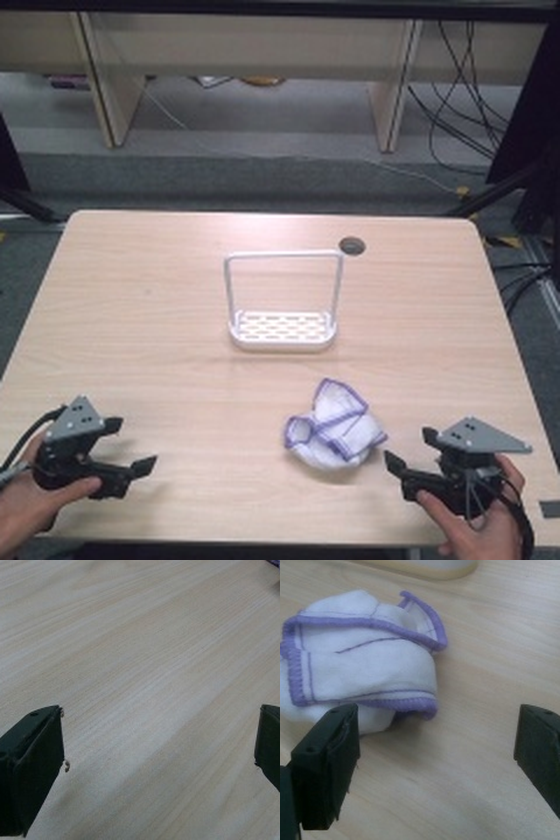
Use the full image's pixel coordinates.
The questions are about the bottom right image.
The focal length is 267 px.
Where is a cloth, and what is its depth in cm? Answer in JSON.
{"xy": [356, 660], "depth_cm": 14.4}
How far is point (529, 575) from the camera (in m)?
0.25
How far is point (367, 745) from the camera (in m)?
0.17
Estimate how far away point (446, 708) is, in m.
0.18
